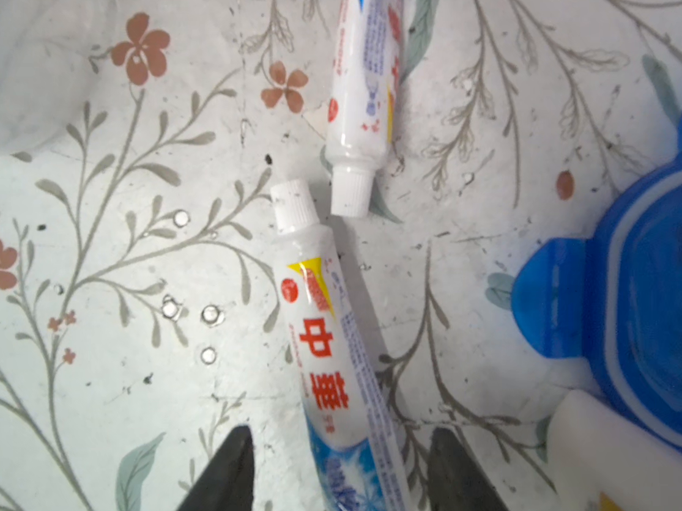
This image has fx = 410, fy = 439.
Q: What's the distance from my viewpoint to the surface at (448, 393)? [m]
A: 0.131 m.
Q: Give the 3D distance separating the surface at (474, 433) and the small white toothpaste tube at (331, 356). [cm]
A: 5.5 cm.
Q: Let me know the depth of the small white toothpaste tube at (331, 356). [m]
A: 0.112 m.
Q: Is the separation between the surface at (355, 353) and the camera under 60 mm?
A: No.
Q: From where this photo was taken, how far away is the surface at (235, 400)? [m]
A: 0.132 m.
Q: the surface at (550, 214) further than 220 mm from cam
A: No.
